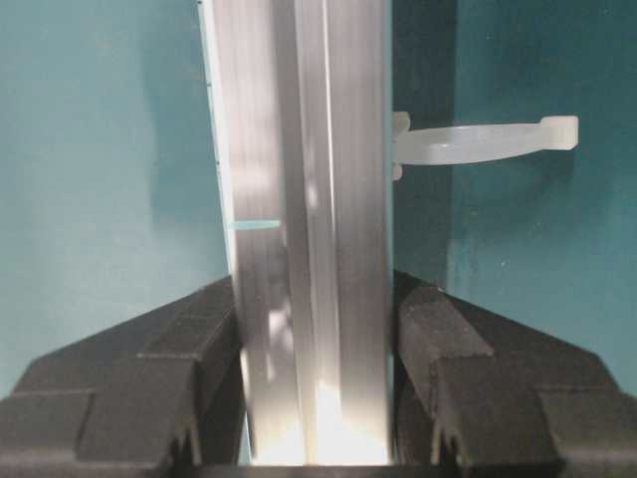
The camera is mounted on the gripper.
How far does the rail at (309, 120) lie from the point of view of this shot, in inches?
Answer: about 4.4 inches
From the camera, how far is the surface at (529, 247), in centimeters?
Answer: about 18.4 centimeters
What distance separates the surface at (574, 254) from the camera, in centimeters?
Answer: about 18.4 centimeters
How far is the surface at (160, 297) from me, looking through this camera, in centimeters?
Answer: about 19.1 centimeters
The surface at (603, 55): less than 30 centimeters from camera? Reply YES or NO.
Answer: YES
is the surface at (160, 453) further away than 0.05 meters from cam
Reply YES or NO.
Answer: YES
